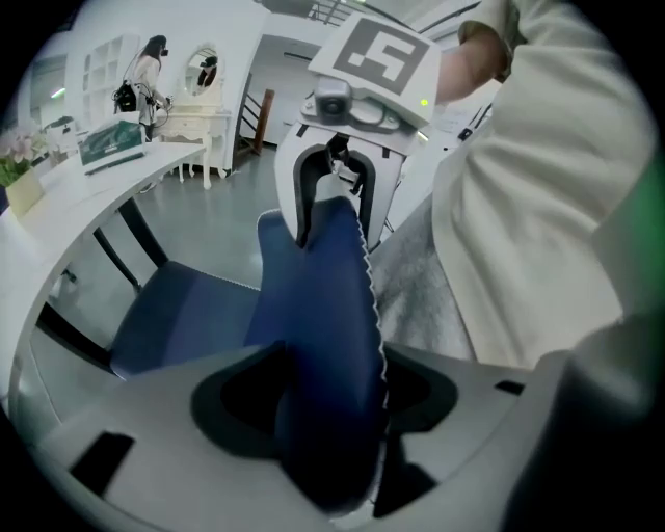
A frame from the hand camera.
(1) Depth estimate for point (257, 144), please. Reply in plain English.
Solution: Estimated at 250.5cm.
(2) Say the depth of point (230, 231). Reply in plain English.
Solution: Around 116.3cm.
(3) Looking at this photo, what's the depth of point (209, 307)? Reply in plain English.
Solution: It's about 35.0cm away.
(4) Of point (306, 245) and point (204, 298), which sits deeper in the scene? Reply in plain English.
Solution: Point (204, 298) is further away.
(5) What is the true 3D distance from point (230, 231) to point (257, 144)? Reply in plain English.
Solution: I get 261.1cm.
(6) Say the depth of point (197, 240). Reply in plain English.
Solution: Looks like 98.6cm.
